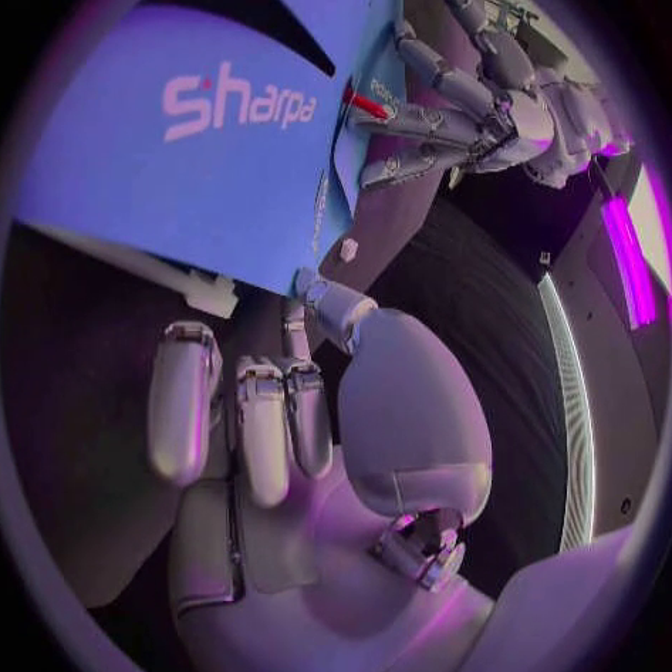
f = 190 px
Operator: Along the viewing direction, how far away is the spot at (380, 169), in cm? Just the number.
Robot: 15.0
Operator: Along the viewing direction, how far away is the spot at (189, 216), in cm? Just the number.
Robot: 6.4
Operator: Along the viewing direction, how far away is the spot at (195, 199), in cm? Just the number.
Robot: 6.3
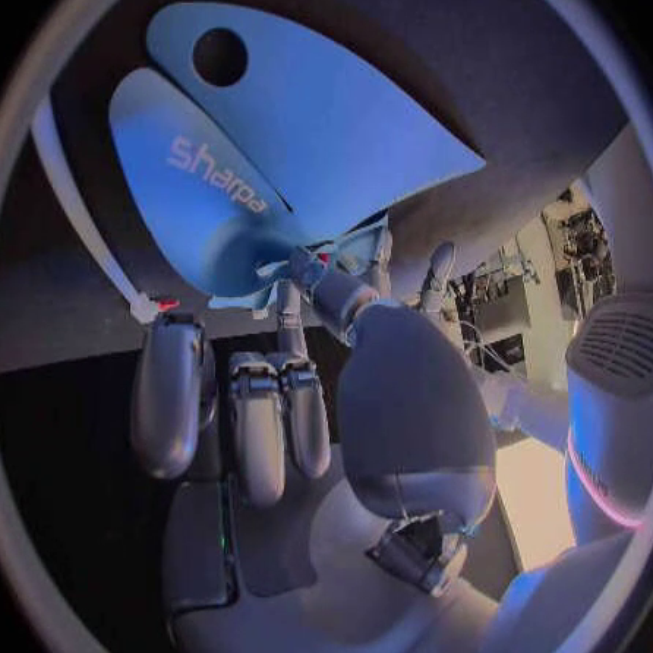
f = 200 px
Operator: Along the viewing direction, how far away is the spot at (431, 148), in cm? Just the number.
Robot: 8.4
Operator: Along the viewing direction, how far away is the spot at (451, 182), in cm? Just the number.
Robot: 11.9
Operator: Along the viewing direction, how far away is the spot at (382, 114), in cm? Just the number.
Robot: 6.6
